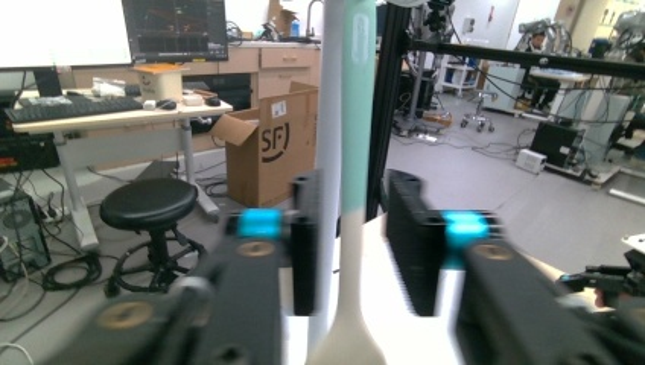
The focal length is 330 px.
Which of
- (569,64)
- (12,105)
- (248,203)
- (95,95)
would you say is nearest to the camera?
(569,64)

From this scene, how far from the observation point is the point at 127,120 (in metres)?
1.335

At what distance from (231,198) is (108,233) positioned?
687 mm

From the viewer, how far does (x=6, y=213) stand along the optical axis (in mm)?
1248

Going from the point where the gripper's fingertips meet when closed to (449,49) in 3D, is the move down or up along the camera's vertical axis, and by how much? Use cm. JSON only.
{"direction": "up", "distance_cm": 50.1}

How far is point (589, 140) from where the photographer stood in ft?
9.943

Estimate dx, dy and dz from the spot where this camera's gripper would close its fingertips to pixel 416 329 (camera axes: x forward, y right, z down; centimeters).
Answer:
(37.5, 12.9, 21.1)

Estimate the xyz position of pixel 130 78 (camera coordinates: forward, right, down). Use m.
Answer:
(1.776, -1.043, -0.565)

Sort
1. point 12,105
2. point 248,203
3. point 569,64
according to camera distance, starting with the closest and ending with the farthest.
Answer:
point 569,64 → point 12,105 → point 248,203

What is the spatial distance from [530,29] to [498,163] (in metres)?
2.238

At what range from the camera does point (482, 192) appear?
8.436ft

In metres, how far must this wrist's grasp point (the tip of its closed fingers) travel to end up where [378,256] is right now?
0.553

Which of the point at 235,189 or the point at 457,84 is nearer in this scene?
the point at 235,189

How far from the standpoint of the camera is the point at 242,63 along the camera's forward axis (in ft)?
9.178

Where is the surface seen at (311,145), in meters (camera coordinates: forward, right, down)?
(2.164, -0.076, -0.245)

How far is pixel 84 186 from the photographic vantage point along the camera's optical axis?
2.093 meters

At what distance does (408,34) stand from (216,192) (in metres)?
1.497

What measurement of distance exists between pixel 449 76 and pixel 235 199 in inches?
201.33

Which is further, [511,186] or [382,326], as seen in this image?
[511,186]

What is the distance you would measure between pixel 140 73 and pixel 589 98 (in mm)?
3607

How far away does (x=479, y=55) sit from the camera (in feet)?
3.785

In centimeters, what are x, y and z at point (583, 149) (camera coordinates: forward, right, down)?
(299.0, 238.1, -30.1)

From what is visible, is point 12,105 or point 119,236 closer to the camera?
point 12,105

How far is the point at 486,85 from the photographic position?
17.630 ft

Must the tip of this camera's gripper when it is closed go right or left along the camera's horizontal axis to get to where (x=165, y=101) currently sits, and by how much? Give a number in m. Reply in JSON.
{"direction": "left", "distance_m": 0.729}

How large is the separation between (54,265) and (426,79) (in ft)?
14.630

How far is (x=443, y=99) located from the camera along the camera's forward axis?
5.589 m
